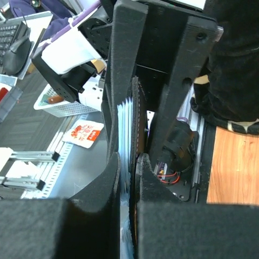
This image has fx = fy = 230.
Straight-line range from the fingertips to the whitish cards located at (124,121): 2.5 centimeters.
